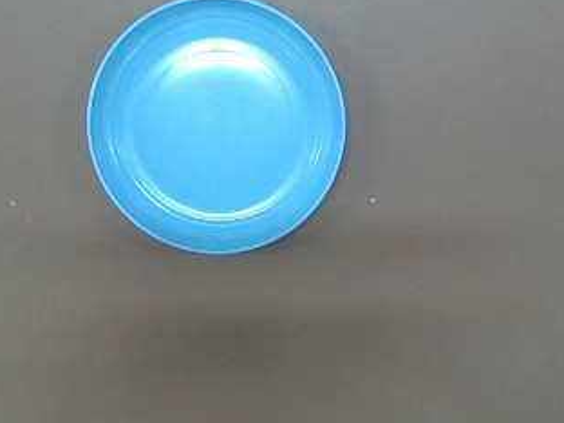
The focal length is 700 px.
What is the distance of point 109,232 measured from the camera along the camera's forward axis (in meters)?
0.570

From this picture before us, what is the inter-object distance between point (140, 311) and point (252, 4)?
10.41 inches

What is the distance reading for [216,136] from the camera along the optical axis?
0.550m

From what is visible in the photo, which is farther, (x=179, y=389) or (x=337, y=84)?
(x=179, y=389)

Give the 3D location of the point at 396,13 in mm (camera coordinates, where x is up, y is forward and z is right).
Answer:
(153, 540, 88)

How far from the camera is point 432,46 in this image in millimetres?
545

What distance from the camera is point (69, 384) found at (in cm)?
59.4

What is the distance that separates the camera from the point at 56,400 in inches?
23.47

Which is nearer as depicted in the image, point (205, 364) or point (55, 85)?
point (55, 85)

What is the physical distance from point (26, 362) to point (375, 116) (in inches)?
14.02

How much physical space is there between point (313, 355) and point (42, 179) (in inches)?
10.46

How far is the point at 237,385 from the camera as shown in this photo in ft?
1.949

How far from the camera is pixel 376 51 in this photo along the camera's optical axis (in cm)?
54.6

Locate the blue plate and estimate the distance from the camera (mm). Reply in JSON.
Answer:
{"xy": [217, 122], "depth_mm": 548}

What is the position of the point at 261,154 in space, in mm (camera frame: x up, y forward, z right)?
(45, 552, -17)

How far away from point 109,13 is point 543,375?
0.460 metres

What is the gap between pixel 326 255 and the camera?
0.575 m
